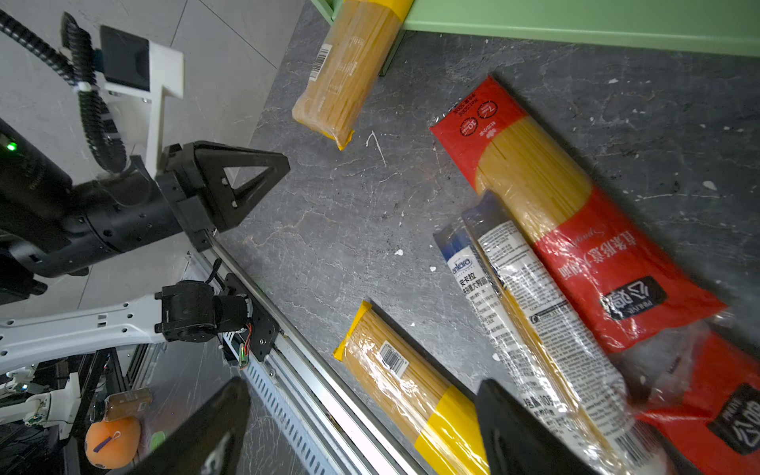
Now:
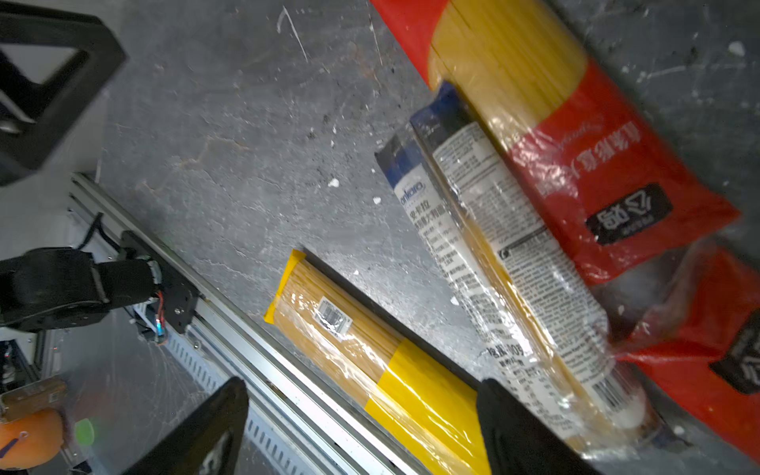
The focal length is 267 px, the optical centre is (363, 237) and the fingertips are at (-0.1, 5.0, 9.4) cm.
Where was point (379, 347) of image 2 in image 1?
[430, 389]
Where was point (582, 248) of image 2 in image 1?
[598, 321]
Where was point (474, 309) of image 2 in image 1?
[512, 363]
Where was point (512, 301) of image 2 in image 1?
[542, 357]
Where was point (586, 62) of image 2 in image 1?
[591, 186]
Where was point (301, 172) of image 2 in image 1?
[374, 242]
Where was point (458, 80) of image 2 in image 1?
[498, 191]
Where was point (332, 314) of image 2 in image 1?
[392, 357]
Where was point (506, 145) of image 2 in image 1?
[534, 238]
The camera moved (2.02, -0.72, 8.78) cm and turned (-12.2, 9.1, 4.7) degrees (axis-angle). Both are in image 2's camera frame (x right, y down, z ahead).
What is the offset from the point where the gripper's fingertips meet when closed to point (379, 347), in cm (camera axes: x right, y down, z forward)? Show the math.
In image 1: (430, 389)
Lens distortion: small, but non-square pixels can throw off triangulation
Estimated depth ≈ 24.0 cm
Right of the camera ≈ 1.5 cm
Down from the camera ≈ 9.3 cm
From the fingertips = (right, down, depth) - fingertips = (1.5, 9.3, 24.0) - (-0.1, 5.0, 9.4) = (1.6, 4.3, 14.6) cm
Is that point where the fingertips would close? no
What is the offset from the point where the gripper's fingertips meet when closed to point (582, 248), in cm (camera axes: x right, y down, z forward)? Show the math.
In image 1: (598, 321)
Lens distortion: small
Without the rotation = (598, 321) rotated by (12.2, -9.1, -4.7) degrees = (528, 241)
Shift in x = 528 - 582 = -54 px
Pixels from centre = 528 - 363 = 165 px
Depth = (focal length * move right - pixels from centre * move ahead) / shift = (267 * 2.02 - 165 * 8.78) / (-54) = (539.34 - 1448.7) / (-54) = -909.36 / (-54) = 16.8 cm
Right of the camera = (x - centre x) * depth / focal length = (582 - 363) * 16.8 / 267 = 13.8 cm
Down from the camera = (y - centre y) * depth / focal length = (248 - 237) * 16.8 / 267 = 0.7 cm
From the fingertips = (right, down, depth) - fingertips = (13.8, 0.7, 16.8) - (-0.1, 5.0, 9.4) = (13.9, -4.3, 7.4) cm
Is that point where the fingertips would close? no
